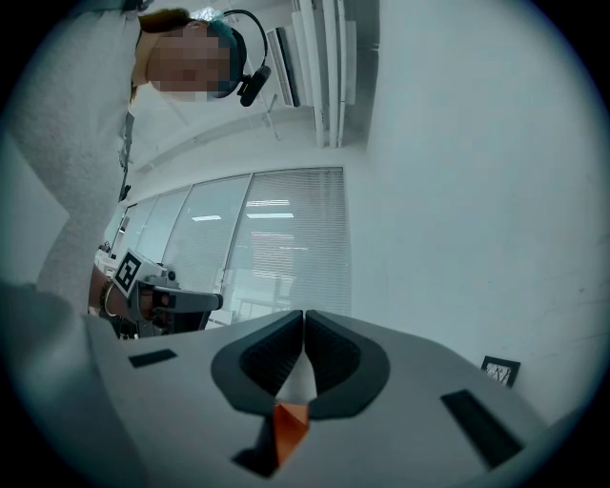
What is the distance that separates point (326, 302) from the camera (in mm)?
1013

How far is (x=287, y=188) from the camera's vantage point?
143.4cm

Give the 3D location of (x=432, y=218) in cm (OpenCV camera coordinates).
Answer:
(54.7, -9.5, 49.5)

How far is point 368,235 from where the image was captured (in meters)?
1.156

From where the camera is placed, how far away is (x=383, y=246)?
1.090 metres

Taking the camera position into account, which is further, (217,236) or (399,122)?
(217,236)

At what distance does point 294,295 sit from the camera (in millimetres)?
1053

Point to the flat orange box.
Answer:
(289, 425)

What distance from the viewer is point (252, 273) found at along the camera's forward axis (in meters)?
1.153

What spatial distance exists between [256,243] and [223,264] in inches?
14.68

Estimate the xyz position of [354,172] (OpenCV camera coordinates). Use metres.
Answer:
(0.518, -0.723, 1.401)

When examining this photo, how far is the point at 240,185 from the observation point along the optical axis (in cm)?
154.1

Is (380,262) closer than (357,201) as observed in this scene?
Yes

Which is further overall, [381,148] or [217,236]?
[217,236]

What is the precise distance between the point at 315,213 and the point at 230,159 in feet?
5.237

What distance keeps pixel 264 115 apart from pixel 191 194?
65.64 inches

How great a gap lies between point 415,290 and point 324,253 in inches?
27.39

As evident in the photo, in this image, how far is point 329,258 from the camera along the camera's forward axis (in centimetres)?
113.0
